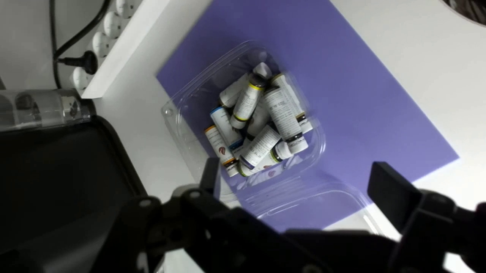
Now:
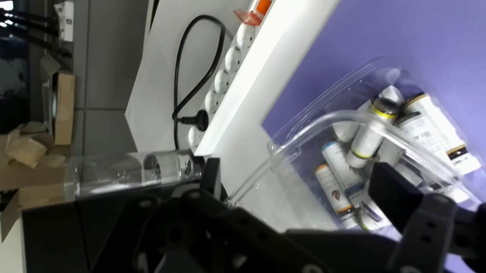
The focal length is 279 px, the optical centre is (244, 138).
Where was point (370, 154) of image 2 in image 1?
[247, 118]
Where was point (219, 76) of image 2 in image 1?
[109, 17]
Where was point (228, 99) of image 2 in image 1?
[121, 45]
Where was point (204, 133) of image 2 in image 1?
[92, 76]
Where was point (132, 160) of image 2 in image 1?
[1, 99]
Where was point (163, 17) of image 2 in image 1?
out of view
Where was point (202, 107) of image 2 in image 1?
[90, 48]
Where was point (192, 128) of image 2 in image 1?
[77, 68]
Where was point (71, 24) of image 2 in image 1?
out of view
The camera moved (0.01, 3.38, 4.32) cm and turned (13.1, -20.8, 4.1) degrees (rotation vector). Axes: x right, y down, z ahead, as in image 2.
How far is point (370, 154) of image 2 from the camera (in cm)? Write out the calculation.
In image 1: (247, 118)
Lens distortion: small
Corrected for the turn = (247, 118) rotated by (-13.1, 20.8, -4.1) degrees = (355, 180)
Parallax in y = 180 − 154 = 26 px
Pixels from centre = 180 − 138 = 42 px
Depth = (focal length × move down − pixels from centre × move ahead) / parallax = (279 × 3.38 − 42 × 4.32) / 26 = (943.02 − 181.44) / 26 = 761.58 / 26 = 29.3 cm
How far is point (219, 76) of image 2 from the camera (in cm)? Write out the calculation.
In image 1: (109, 17)
Lens distortion: small
Corrected for the turn = (109, 17) rotated by (-13.1, 20.8, -4.1) degrees = (219, 100)
Parallax in y = 100 − 76 = 24 px
Pixels from centre = 100 − 138 = -38 px
Depth = (focal length × move down − pixels from centre × move ahead) / parallax = (279 × 3.38 − (-38) × 4.32) / 24 = (943.02 − (-164.16)) / 24 = 1107.18 / 24 = 46.1 cm
